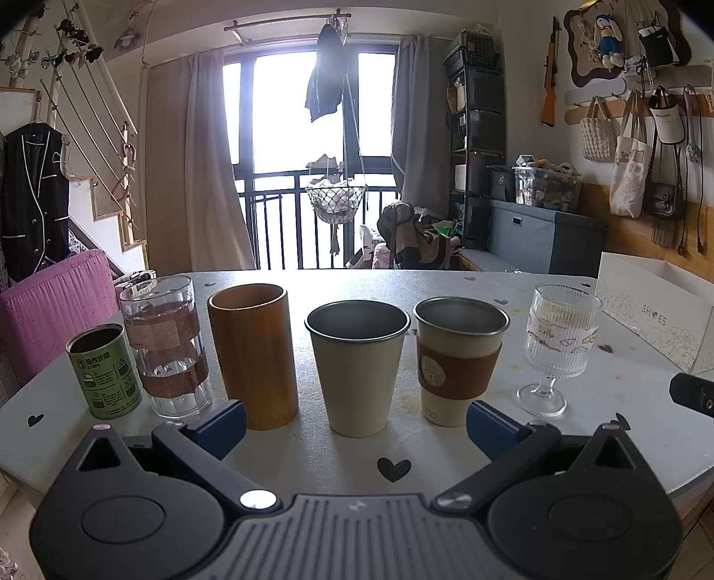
camera depth of the point at (202,411) ... 0.30 metres.
distance from camera to the point at (222,202) ... 2.38 metres.
the point at (625,243) depth estimate ... 1.13 metres.
camera range to the point at (122,237) ... 1.60 metres.
viewer distance to the point at (431,96) ... 2.07 metres.
depth excess of the point at (454,161) over the point at (88,228) ... 0.84 metres.
the point at (122,237)–the point at (202,411) distance ... 1.91 metres.
